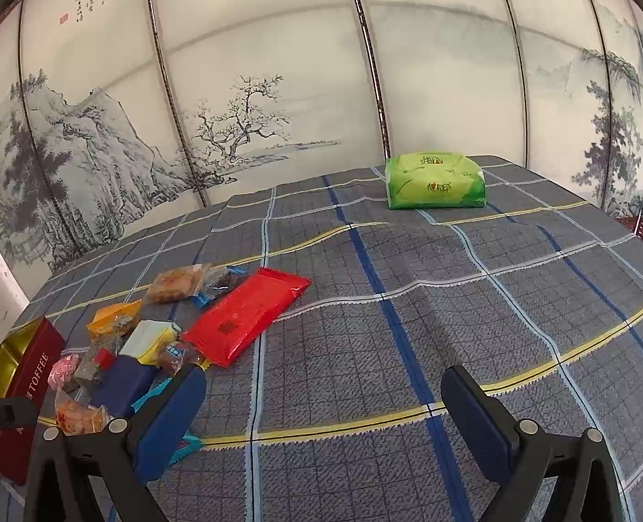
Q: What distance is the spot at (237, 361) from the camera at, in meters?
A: 0.195 m
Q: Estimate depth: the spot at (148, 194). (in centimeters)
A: 65.3 cm
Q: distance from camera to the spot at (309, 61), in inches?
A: 21.0 in
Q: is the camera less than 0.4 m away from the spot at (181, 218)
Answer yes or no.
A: No
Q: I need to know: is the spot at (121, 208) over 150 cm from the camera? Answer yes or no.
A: No
